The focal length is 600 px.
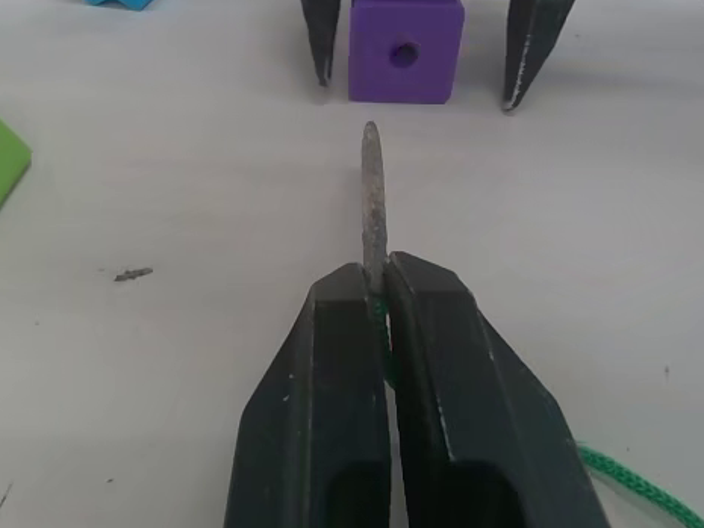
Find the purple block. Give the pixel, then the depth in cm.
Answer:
[403, 53], 16.1 cm

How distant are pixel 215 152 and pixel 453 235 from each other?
0.06 metres

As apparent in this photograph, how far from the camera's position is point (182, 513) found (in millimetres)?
90

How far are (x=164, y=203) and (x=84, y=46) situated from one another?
0.287ft

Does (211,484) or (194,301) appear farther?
(194,301)

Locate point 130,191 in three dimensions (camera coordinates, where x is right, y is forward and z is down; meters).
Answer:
(-0.053, 0.139, -0.017)

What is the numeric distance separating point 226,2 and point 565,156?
0.14m

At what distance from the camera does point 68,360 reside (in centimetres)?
10.7

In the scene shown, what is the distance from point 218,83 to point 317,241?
72 millimetres

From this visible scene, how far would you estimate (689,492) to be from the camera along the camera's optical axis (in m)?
0.10

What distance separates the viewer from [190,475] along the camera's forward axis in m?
0.09

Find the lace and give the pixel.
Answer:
[370,203]

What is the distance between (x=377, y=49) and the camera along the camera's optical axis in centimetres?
15.6

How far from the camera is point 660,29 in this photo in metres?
0.20

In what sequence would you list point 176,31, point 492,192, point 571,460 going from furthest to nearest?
point 176,31 → point 492,192 → point 571,460

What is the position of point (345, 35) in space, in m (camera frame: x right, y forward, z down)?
(-0.002, 0.194, -0.076)

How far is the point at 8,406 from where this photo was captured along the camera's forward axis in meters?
0.10

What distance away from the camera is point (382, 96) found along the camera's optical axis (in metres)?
0.17

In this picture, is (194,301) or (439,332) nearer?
(439,332)
